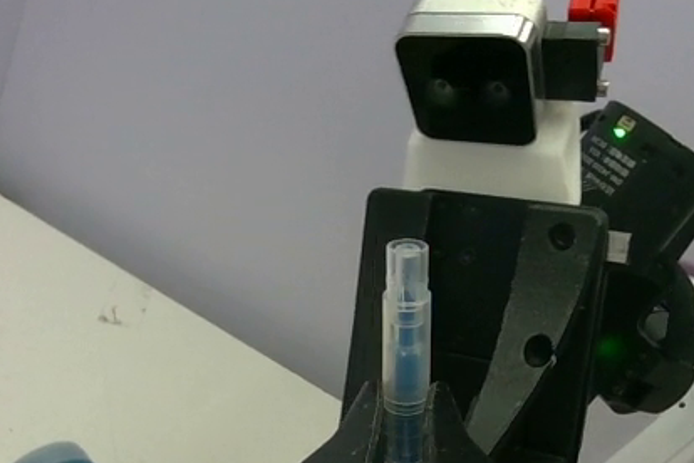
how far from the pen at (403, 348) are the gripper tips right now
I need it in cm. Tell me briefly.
roughly 2.8 centimeters
